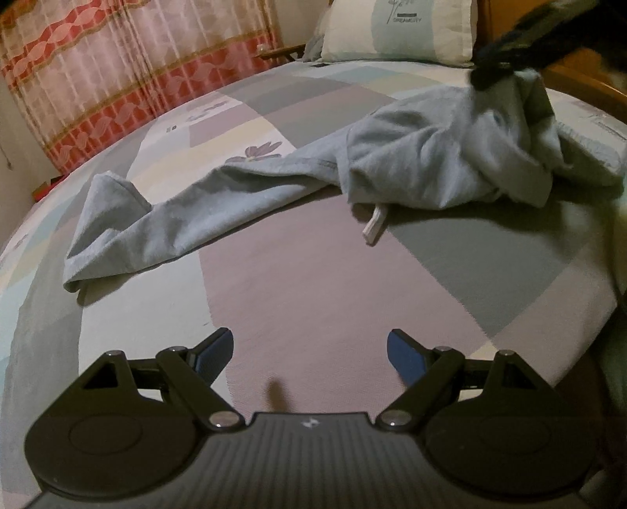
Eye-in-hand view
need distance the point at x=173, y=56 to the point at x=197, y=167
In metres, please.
2.077 m
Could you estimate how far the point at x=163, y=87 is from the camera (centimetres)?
179.7 cm
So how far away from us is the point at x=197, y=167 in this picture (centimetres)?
46.3 cm
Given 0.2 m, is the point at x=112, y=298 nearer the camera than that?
Nope
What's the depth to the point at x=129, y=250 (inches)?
11.0 in
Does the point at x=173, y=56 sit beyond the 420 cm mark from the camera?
Nope
